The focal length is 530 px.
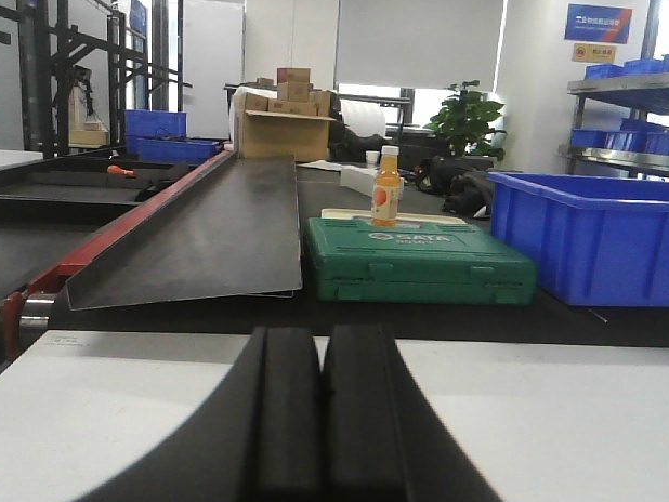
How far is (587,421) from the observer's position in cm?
60.6

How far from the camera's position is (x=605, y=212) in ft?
2.650

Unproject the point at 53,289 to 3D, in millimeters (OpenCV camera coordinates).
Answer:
(-444, 61, 844)

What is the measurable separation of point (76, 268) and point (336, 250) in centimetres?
43.5

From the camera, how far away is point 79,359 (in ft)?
2.134

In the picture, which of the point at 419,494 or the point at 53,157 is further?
the point at 53,157

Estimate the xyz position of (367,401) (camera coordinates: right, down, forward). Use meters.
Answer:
(0.005, 0.025, 0.089)

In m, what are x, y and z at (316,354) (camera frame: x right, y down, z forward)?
(-0.004, 0.022, 0.116)

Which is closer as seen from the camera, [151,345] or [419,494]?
[419,494]

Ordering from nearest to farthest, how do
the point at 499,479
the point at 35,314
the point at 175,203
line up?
the point at 499,479, the point at 35,314, the point at 175,203

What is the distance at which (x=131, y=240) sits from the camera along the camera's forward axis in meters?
0.930

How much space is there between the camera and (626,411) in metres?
0.633

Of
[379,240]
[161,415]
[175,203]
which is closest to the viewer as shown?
[161,415]

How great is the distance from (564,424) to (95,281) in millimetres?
618

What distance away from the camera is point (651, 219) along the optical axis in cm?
82.1

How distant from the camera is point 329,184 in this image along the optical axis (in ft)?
6.509

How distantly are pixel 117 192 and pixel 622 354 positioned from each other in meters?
1.875

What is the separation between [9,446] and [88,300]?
23.6cm

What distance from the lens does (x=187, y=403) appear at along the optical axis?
1.905 ft

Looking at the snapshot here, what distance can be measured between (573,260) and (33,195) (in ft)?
6.151

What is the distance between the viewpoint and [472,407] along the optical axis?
0.619 meters

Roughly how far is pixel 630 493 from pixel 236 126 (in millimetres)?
2540

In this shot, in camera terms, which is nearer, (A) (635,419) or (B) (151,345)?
(A) (635,419)
